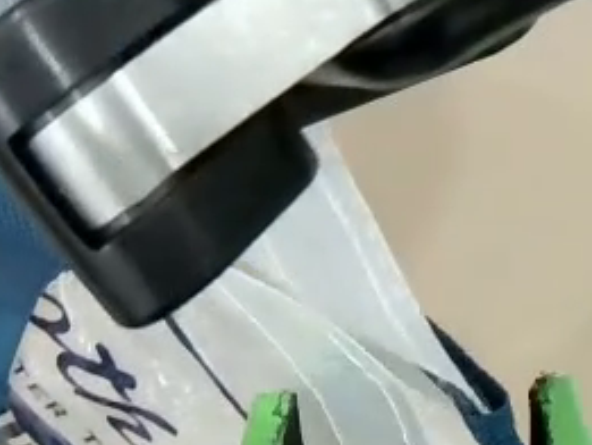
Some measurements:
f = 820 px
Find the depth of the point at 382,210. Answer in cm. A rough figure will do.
43 cm.
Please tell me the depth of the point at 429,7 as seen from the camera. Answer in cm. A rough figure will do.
6 cm.
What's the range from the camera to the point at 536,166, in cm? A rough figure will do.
46 cm.
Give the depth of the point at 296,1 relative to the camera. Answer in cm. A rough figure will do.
6 cm.
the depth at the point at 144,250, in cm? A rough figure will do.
6 cm.
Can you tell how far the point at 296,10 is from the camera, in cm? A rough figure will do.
6 cm.
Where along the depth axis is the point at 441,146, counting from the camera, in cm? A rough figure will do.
44 cm.
